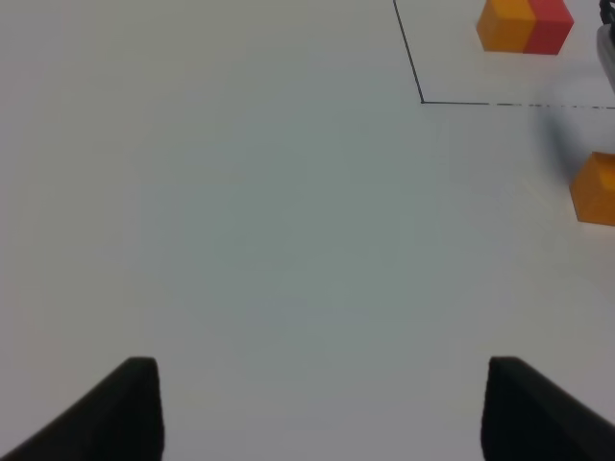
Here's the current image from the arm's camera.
Query: Give the depth of the orange cube at 596,189 relative to the camera.
Result: ~17.9 inches
Query: Seen from the camera, which is farther off, the surface at 446,235 or the surface at 159,49?
Result: the surface at 159,49
Query: Depth of the surface at 548,251 from the viewer?
Result: ~17.3 inches
Query: Is it the surface at 204,167 or the surface at 530,424 that's closer to the camera?
Result: the surface at 530,424
Query: Estimate the true distance between the surface at 167,105 and the orange cube at 596,189.
Result: ~13.8 inches
